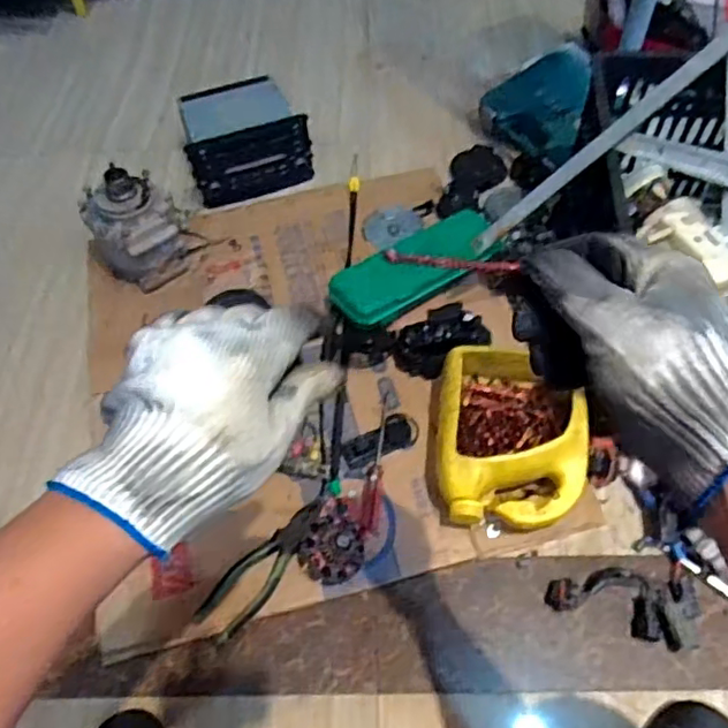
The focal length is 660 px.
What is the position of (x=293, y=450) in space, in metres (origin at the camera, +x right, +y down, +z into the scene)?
(-0.095, 0.116, 0.879)

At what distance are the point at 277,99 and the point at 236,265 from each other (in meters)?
0.352

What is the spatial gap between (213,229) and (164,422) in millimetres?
898

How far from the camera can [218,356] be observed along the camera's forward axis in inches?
12.04

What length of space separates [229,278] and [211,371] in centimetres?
80.8

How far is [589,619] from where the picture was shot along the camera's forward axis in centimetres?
77.5

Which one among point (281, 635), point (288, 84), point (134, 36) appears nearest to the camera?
point (281, 635)

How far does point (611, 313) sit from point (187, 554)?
658 mm

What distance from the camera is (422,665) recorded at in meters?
0.749

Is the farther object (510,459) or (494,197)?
(494,197)

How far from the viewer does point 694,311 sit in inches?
11.13

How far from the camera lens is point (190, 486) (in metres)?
0.297

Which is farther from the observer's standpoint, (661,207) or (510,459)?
(661,207)

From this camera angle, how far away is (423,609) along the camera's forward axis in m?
0.777

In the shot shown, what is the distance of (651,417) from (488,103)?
1.064m

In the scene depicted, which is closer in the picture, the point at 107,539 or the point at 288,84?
the point at 107,539

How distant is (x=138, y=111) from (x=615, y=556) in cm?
123.1

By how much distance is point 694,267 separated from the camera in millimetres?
296

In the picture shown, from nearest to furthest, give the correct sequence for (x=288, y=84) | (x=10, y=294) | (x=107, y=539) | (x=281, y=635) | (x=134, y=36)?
(x=107, y=539) < (x=281, y=635) < (x=10, y=294) < (x=288, y=84) < (x=134, y=36)

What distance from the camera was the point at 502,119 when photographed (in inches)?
46.29

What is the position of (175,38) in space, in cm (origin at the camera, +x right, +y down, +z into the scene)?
(-44.1, -76.3, 154.0)

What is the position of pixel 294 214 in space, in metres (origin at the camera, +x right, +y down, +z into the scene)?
(-0.122, -0.262, 1.153)

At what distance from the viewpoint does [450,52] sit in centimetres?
143.9
